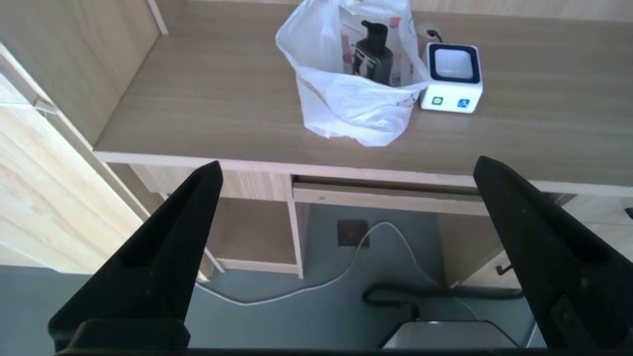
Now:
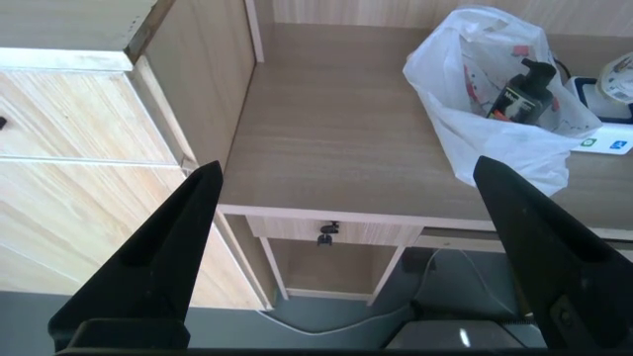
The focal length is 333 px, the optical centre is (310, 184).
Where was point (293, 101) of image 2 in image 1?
[186, 67]
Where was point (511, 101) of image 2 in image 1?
[361, 60]
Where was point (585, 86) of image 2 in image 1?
[439, 51]
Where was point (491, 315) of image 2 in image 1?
[417, 287]
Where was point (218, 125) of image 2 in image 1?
[93, 79]
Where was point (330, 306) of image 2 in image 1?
[264, 277]
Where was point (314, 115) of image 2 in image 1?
[201, 79]
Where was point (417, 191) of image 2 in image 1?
[276, 141]
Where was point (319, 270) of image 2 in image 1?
[252, 242]
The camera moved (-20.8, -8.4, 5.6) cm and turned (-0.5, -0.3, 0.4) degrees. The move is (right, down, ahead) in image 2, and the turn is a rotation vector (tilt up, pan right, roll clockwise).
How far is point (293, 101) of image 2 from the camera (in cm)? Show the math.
Match in image 1: (186, 67)
Lens distortion: small
Without the rotation = (186, 67) rotated by (0.5, 0.3, -0.4) degrees = (187, 65)
Disparity in x = 187 - 293 = -106 px
Pixels from centre = 187 - 310 = -123 px
Depth = (focal length * move right - pixels from centre * move ahead) / disparity = (333 * (-20.8) - (-123) * 5.6) / (-106) = (-6926.4 - (-688.8)) / (-106) = -6237.6 / (-106) = 58.8 cm
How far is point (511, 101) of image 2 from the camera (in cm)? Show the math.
Match in image 1: (361, 60)
Lens distortion: small
Without the rotation = (361, 60) rotated by (0.5, 0.3, -0.4) degrees = (362, 56)
Disparity in x = 362 - 511 = -149 px
Pixels from centre = 362 - 310 = 52 px
Depth = (focal length * move right - pixels from centre * move ahead) / disparity = (333 * (-20.8) - 52 * 5.6) / (-149) = (-6926.4 - 291.2) / (-149) = -7217.6 / (-149) = 48.4 cm
